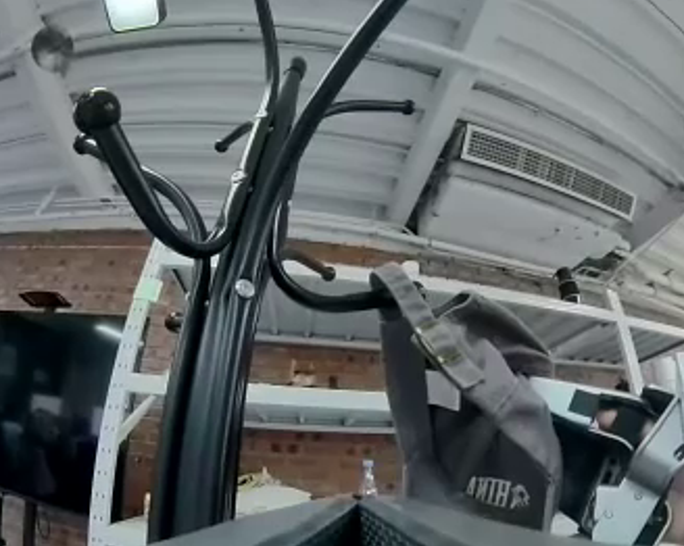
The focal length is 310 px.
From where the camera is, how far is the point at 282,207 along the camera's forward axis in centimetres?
24.4

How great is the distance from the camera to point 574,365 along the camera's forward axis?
1.74 metres

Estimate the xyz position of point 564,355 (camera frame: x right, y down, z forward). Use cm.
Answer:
(141.9, 46.8, 169.8)

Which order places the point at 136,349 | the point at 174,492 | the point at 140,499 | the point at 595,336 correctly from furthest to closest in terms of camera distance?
the point at 595,336, the point at 140,499, the point at 136,349, the point at 174,492

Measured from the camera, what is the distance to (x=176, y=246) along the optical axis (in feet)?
0.54

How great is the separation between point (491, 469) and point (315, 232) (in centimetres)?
180.4

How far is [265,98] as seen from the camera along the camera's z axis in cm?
30.4

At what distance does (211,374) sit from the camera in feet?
0.54

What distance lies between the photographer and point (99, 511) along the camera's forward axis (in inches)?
21.14

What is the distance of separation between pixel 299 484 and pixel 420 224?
65.33 inches

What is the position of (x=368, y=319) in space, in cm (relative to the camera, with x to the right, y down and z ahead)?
(11.3, 20.1, 134.6)

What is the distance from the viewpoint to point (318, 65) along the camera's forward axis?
1.46 metres

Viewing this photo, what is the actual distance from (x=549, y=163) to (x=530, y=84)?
49.8 cm

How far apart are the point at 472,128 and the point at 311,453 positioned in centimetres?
170.8

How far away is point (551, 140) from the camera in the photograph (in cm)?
163.0

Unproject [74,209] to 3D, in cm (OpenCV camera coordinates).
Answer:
(-171.5, -49.1, 173.0)

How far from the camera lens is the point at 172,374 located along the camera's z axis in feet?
0.55

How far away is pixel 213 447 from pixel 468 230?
1942mm

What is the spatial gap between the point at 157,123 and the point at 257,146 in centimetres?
186.3

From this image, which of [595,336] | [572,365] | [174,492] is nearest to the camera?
[174,492]

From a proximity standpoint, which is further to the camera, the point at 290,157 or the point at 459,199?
the point at 459,199

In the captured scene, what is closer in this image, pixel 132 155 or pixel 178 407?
pixel 132 155
